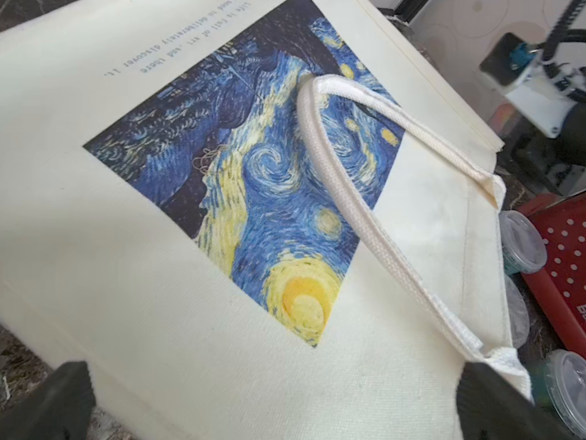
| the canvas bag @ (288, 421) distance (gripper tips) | 7.8 cm. |
